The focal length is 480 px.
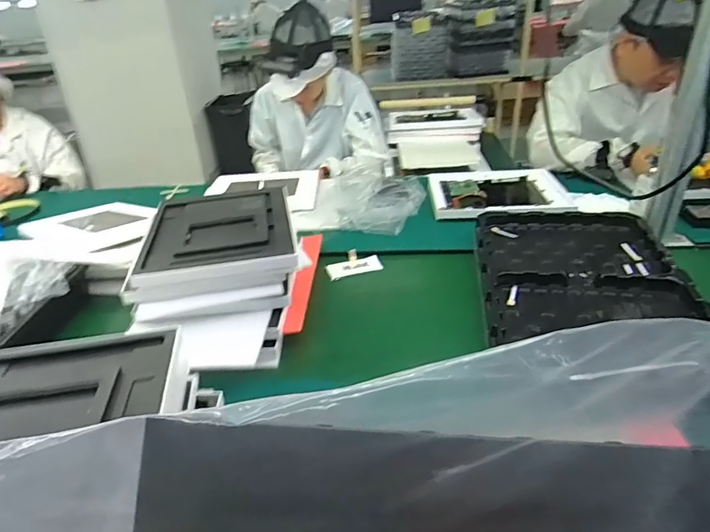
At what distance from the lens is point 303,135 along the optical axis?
5.076 feet

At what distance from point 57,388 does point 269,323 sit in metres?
0.302

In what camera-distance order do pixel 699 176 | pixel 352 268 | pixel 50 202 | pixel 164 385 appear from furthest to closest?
pixel 50 202
pixel 699 176
pixel 352 268
pixel 164 385

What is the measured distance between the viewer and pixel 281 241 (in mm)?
746

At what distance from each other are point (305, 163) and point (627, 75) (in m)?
0.944

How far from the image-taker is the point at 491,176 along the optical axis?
1.341 metres

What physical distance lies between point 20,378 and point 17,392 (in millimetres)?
23

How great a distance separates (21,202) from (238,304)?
959mm

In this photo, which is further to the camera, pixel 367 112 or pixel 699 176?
pixel 367 112

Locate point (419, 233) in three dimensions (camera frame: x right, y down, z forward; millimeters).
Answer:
(140, -72, 1068)

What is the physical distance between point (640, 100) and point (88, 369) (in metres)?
1.470

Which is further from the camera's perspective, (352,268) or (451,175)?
(451,175)

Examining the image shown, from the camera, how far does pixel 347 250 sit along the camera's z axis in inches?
40.19

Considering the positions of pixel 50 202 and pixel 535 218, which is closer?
pixel 535 218

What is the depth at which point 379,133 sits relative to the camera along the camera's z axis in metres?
1.508

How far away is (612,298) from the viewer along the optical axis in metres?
0.808

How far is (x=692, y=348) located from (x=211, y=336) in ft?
1.965

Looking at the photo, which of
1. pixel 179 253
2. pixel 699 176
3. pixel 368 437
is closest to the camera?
pixel 368 437

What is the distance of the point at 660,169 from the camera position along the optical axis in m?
0.972

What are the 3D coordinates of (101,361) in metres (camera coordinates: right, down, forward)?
(-0.293, 0.110, 0.530)

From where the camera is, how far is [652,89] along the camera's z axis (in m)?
1.296

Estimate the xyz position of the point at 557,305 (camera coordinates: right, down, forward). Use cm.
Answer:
(31.4, 6.2, 78.0)

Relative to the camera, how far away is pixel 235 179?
135.3 cm
